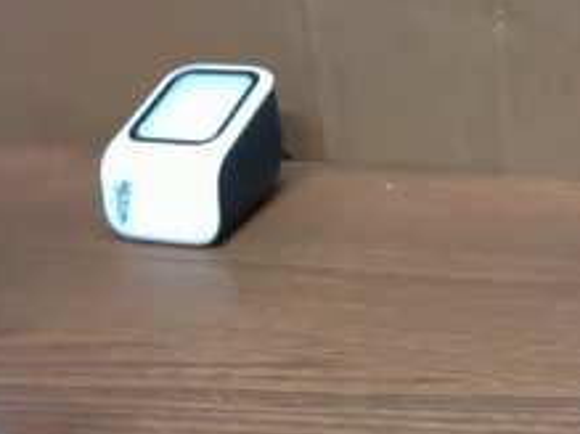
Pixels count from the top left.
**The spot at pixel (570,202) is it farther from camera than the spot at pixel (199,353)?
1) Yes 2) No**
1) Yes

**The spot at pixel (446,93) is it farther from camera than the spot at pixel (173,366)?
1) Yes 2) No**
1) Yes

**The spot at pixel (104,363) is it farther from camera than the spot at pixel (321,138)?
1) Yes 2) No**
2) No

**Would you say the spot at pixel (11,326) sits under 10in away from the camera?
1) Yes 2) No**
2) No

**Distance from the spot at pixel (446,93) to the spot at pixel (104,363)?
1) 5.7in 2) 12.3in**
2) 12.3in

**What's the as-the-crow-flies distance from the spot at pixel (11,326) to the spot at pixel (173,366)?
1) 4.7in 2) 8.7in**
1) 4.7in

